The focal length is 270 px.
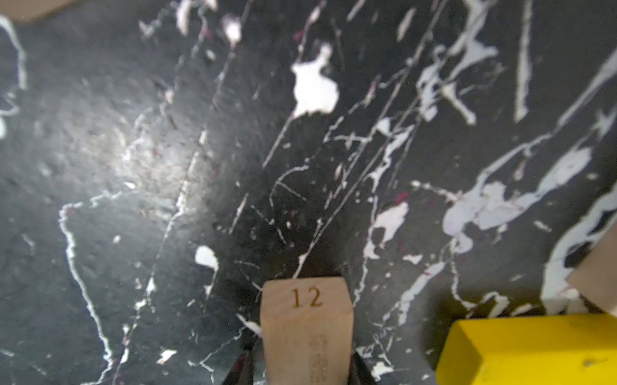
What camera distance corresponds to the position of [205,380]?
90 millimetres

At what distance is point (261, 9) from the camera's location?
5.3cm

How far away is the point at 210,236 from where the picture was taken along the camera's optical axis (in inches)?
2.74

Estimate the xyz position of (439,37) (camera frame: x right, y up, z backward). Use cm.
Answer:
(2.7, 3.0, -5.9)

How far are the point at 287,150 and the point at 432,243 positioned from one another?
0.161ft

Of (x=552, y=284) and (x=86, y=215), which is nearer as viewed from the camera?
(x=86, y=215)

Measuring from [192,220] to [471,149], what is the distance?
7.3 centimetres

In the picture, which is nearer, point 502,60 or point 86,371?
point 502,60

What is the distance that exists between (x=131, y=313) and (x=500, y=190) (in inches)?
4.38

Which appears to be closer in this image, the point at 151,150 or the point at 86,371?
the point at 151,150

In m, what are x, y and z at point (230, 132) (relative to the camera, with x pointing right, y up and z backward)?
(-0.018, 0.012, -0.061)

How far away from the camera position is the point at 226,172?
6.4 centimetres

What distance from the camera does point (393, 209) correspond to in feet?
0.236

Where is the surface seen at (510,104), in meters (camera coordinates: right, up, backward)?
(0.047, 0.019, -0.065)

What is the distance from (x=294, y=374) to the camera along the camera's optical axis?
0.237ft

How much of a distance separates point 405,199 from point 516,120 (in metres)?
0.031

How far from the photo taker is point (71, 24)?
0.051 meters

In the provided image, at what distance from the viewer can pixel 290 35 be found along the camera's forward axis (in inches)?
2.19

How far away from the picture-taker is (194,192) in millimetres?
65

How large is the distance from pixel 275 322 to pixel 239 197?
1.23 inches

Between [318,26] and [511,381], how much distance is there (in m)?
0.110
